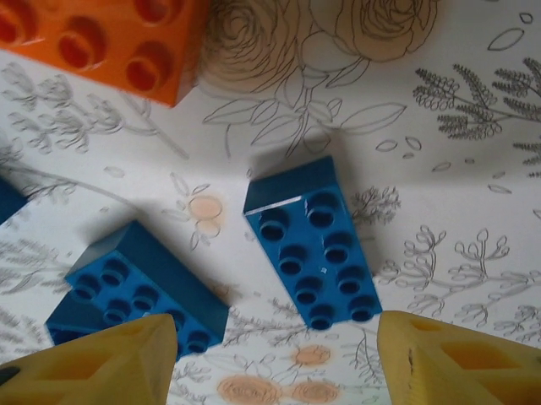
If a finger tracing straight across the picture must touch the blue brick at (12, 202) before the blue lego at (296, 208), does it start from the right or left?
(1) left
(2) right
(1)
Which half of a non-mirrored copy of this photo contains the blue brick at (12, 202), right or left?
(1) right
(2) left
(2)
